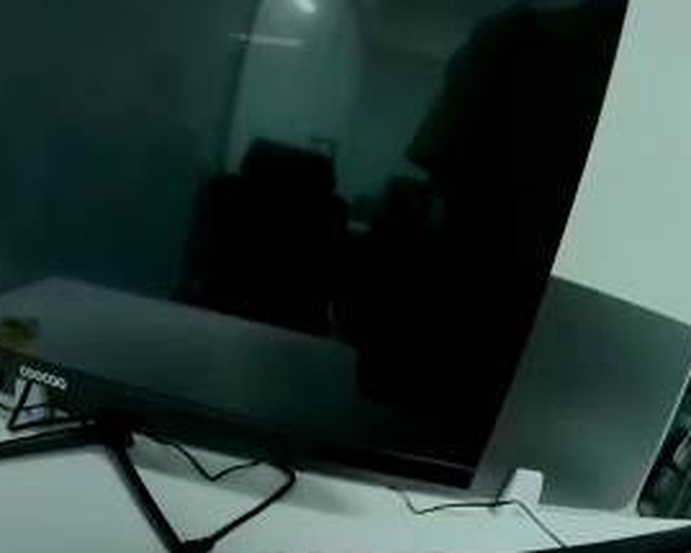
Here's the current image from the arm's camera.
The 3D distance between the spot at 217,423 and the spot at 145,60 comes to 22 cm.
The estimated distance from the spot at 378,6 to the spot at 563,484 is 45 cm.
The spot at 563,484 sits 33 cm from the camera.
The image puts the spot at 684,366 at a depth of 31 cm.
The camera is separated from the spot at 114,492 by 28 cm.
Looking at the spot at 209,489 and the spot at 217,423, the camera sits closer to the spot at 217,423.
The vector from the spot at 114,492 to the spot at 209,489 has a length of 8 cm.
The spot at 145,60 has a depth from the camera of 21 cm.
